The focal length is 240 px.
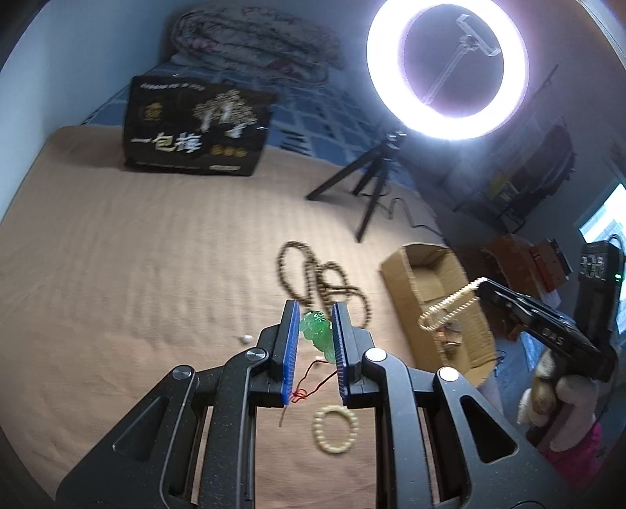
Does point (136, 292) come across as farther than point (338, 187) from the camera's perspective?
No

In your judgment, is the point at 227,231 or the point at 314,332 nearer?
the point at 314,332

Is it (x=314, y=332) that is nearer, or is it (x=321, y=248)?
(x=314, y=332)

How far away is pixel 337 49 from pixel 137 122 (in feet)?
2.957

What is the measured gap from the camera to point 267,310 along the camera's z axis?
0.279 meters

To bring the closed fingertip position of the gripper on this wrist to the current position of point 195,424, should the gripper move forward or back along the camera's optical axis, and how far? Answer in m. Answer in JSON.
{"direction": "back", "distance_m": 0.079}

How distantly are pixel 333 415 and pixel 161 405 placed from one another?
24.2 cm

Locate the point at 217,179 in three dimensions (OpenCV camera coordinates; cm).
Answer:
(-16.1, -11.2, 36.8)

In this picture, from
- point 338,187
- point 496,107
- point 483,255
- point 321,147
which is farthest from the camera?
point 483,255

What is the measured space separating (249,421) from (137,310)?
23.4cm

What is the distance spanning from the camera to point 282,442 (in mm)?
189

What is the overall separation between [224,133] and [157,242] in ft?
0.626

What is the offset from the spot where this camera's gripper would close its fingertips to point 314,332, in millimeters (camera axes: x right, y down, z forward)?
(0, 8, -15)

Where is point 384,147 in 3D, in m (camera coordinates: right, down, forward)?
(0.113, -0.159, 0.352)

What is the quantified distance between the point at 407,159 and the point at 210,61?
1.701 metres

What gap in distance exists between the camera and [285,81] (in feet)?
2.808

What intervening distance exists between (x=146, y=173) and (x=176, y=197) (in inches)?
3.13

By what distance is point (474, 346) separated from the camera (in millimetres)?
362

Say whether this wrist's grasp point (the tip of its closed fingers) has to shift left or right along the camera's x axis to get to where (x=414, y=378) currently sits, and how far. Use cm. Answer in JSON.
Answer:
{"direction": "right", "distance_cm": 3.5}

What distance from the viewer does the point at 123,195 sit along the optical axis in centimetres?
26.7

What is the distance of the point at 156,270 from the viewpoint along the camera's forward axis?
0.789 feet

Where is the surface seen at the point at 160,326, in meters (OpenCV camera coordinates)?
(-0.163, 0.085, 0.209)

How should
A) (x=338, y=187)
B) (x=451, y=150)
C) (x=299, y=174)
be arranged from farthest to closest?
(x=451, y=150) > (x=338, y=187) > (x=299, y=174)

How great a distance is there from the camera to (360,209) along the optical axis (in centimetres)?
49.4

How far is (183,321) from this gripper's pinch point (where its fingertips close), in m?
0.175

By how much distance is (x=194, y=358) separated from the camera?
208mm

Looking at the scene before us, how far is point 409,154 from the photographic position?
1.813 m
